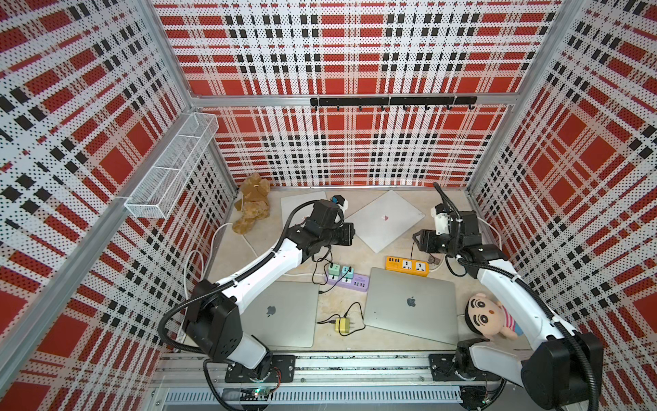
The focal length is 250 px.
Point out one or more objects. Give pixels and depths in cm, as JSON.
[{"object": "black charger cable yellow adapter", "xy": [342, 325], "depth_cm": 81.1}, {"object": "purple power strip", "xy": [359, 282], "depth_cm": 89.3}, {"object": "black hook rail", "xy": [383, 101], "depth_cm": 90.6}, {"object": "brown teddy bear", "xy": [254, 204], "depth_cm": 97.1}]
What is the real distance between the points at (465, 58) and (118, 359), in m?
1.321
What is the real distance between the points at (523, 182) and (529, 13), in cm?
52.3
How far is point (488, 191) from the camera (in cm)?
115.3
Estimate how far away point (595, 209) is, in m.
0.662
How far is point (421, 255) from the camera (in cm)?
100.7
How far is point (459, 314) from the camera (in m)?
0.853
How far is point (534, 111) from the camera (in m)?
0.873
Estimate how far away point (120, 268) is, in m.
0.639
